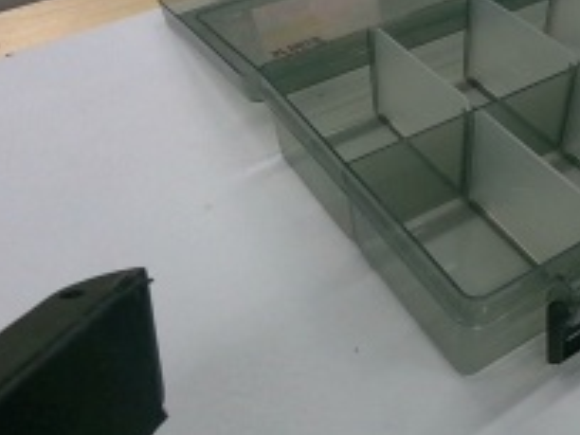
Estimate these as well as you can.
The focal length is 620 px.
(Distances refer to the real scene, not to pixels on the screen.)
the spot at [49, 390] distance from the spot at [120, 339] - 1.3 cm
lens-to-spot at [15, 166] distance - 28.3 cm
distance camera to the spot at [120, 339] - 7.9 cm
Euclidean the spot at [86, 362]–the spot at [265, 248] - 15.8 cm
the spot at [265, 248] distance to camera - 23.0 cm
